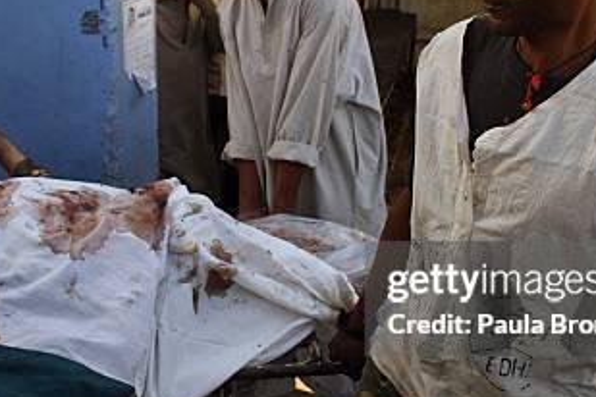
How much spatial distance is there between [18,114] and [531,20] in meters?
2.37

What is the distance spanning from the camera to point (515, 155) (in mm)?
1447

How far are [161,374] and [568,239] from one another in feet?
3.48

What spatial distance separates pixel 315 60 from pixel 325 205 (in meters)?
0.50

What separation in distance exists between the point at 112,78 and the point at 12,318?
1.40 m

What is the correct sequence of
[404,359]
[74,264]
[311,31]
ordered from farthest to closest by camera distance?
[311,31], [74,264], [404,359]

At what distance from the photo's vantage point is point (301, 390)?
349 cm

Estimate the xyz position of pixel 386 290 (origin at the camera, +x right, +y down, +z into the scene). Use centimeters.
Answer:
(19, 20, 190)

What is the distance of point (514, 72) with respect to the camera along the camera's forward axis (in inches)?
61.4

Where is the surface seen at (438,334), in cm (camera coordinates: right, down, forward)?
(27, 26, 165)

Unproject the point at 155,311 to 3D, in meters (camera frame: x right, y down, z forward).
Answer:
(-0.36, 0.28, 2.15)

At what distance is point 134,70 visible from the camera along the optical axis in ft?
10.9

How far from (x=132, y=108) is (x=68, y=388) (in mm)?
1670

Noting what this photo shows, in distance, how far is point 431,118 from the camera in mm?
1671

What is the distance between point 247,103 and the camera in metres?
2.83

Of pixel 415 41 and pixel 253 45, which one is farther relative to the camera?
pixel 415 41

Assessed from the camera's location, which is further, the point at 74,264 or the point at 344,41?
the point at 344,41

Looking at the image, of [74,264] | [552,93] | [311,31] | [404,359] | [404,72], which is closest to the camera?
[552,93]

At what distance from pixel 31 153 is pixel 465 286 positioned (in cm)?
222

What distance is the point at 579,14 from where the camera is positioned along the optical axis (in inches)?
56.7

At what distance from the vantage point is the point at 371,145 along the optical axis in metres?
2.88

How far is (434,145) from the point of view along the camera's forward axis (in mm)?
1657

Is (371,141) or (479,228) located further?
(371,141)
